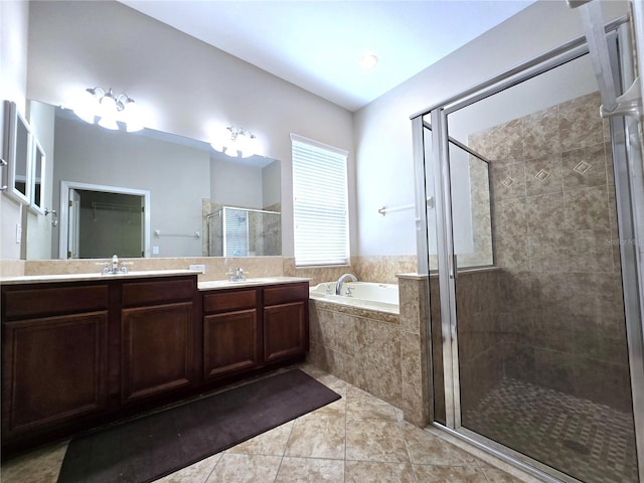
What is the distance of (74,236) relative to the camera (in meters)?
1.91

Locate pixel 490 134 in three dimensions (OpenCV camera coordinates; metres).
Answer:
(1.18, -0.75, 1.88)

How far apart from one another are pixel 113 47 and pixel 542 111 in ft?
10.3

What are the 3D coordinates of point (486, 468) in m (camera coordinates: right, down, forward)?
(0.75, 1.03, 1.22)

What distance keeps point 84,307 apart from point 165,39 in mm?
2318

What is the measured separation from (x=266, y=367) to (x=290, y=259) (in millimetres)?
1156

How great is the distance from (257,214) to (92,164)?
136cm

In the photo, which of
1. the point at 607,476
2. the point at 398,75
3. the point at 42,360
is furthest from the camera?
the point at 398,75

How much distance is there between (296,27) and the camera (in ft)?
7.87

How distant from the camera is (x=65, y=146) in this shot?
194 cm

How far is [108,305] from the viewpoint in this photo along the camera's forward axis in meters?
1.57

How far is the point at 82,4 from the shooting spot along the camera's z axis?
202 cm

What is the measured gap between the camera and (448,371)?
1.52 meters

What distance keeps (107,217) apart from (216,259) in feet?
2.87

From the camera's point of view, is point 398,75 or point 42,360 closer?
point 42,360

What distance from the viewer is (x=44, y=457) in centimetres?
133

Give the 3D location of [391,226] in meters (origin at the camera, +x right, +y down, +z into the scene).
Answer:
(0.85, -0.18, 3.25)

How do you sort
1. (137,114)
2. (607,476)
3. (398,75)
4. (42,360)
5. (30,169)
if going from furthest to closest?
(398,75)
(137,114)
(30,169)
(42,360)
(607,476)

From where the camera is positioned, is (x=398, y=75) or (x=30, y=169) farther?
(x=398, y=75)

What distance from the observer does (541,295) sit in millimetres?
1578

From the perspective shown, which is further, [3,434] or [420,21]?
[420,21]

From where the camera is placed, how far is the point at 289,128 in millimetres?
3141

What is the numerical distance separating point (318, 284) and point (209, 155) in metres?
1.80
